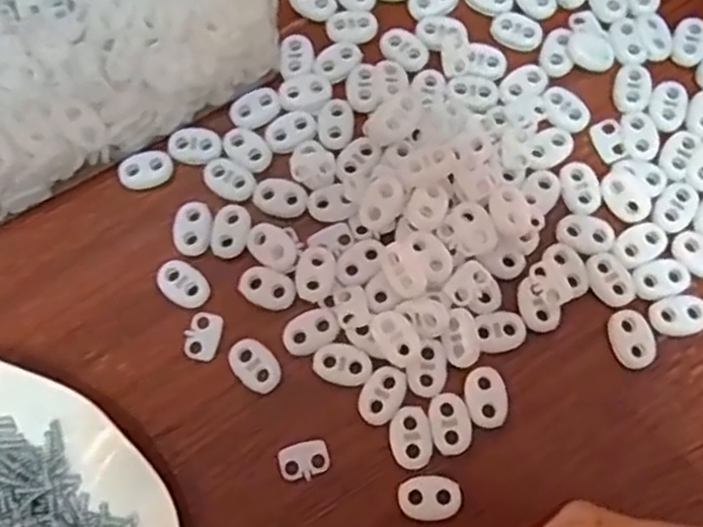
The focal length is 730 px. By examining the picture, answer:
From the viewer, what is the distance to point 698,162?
301 mm

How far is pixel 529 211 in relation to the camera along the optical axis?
29.4cm

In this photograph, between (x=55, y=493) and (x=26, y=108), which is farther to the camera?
(x=26, y=108)

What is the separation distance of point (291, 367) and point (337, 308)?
2.9 centimetres

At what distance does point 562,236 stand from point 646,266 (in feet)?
0.114

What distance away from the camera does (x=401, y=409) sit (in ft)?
0.919

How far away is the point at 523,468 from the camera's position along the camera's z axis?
0.273 meters

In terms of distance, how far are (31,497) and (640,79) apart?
0.957 feet

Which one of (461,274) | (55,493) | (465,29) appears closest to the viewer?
(55,493)

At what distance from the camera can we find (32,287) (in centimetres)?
30.6

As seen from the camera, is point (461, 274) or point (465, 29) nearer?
point (461, 274)

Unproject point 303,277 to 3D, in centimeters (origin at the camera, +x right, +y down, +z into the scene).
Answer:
(-1.9, 0.5, 29.3)

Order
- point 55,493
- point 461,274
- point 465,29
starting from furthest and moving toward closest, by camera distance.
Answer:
point 465,29 → point 461,274 → point 55,493

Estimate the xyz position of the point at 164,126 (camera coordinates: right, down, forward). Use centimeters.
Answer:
(-8.0, -5.8, 31.2)

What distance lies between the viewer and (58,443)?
0.266 metres

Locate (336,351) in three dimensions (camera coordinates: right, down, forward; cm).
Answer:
(-0.6, 3.4, 28.6)

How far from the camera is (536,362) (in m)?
0.284

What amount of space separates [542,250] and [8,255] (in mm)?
223

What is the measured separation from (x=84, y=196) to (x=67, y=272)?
0.034 m

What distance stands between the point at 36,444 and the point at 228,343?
78 mm

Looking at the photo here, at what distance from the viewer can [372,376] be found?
282 millimetres

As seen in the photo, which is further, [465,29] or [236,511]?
[465,29]

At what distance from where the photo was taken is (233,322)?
0.294 m
